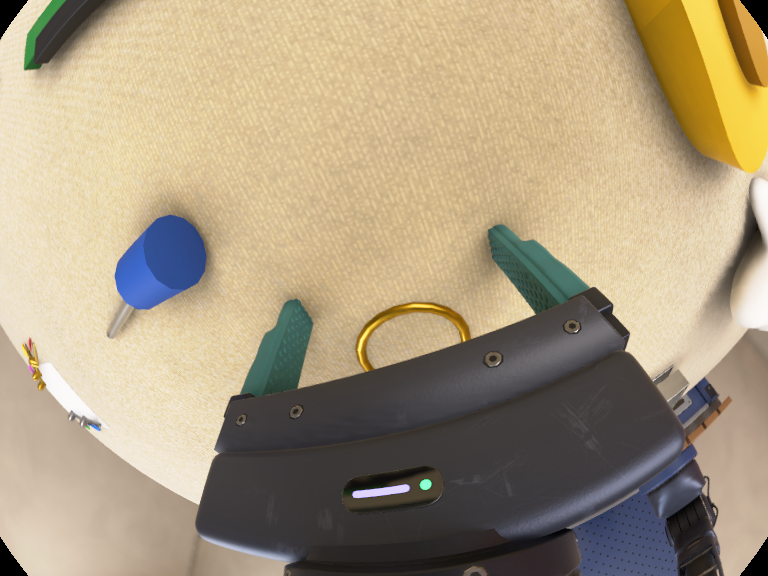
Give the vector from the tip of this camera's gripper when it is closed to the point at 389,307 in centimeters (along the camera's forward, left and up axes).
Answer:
(0.5, 0.2, -1.8)

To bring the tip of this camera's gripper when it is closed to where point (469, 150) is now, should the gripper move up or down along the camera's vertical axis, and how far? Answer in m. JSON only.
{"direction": "up", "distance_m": 0.057}

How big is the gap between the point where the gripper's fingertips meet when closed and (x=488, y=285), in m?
0.055

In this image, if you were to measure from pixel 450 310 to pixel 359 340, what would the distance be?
2.29 inches

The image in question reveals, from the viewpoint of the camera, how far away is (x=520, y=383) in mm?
49

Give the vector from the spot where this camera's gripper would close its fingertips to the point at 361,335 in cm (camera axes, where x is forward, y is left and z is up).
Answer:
(1.3, 1.9, -3.6)

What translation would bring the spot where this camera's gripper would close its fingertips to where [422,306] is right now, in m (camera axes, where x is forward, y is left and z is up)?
(0.003, -0.016, -0.018)

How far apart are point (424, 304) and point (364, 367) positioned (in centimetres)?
6.2

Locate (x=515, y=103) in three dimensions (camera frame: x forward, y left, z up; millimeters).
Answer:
(100, -62, 87)

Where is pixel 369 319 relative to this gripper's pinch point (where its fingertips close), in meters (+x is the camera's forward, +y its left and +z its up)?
(0.009, 0.014, -0.026)

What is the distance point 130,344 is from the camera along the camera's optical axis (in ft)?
0.565

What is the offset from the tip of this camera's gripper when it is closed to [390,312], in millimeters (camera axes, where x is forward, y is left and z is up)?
(4, 2, -21)

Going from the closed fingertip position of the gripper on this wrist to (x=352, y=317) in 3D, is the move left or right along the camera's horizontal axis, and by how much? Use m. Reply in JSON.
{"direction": "left", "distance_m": 0.024}

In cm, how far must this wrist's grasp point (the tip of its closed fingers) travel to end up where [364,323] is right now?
3.5

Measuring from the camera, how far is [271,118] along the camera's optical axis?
0.101 meters

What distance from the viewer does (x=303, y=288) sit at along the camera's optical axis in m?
0.149

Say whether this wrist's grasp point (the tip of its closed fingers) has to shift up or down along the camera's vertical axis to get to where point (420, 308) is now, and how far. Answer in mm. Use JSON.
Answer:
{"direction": "down", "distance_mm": 19}

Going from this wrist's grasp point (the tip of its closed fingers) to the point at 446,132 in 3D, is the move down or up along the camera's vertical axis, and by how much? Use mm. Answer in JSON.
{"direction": "up", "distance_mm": 63}

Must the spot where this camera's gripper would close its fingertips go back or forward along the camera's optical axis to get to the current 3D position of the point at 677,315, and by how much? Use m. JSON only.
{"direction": "forward", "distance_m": 0.032}
